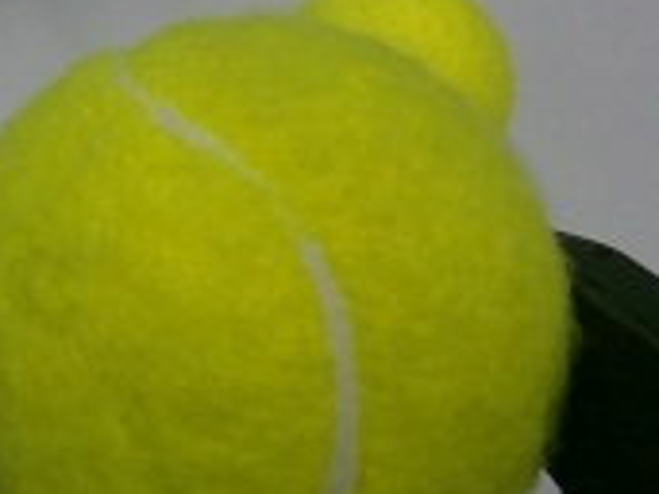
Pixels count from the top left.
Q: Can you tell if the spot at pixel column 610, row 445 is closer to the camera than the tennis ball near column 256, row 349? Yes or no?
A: no
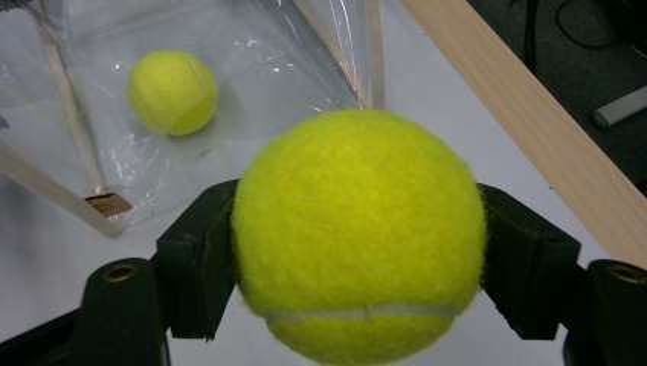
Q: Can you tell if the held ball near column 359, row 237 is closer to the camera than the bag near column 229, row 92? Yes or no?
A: yes
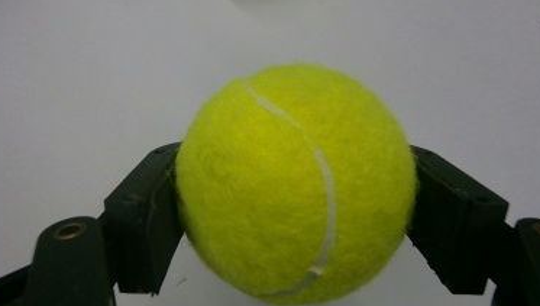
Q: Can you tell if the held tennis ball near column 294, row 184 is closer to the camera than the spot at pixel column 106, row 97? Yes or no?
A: yes
